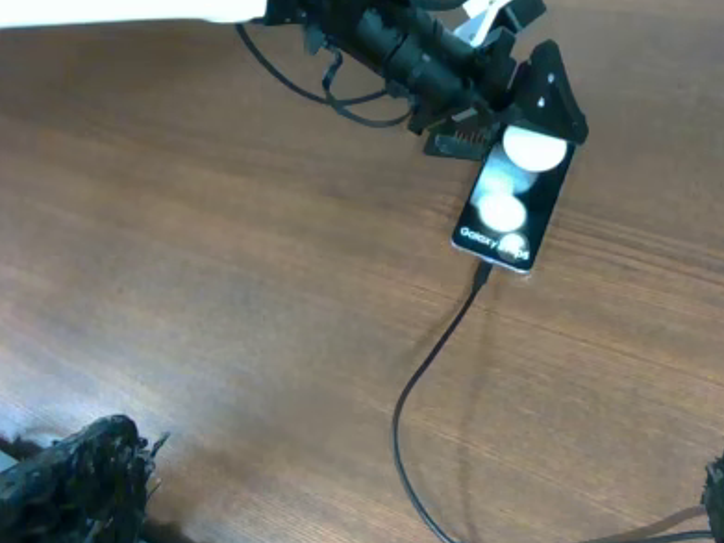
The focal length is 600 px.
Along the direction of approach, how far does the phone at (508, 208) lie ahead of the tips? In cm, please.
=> 41 centimeters
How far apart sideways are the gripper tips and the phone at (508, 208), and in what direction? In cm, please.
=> 6 centimeters right
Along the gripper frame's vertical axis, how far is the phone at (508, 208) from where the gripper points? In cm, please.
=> 13 centimeters down
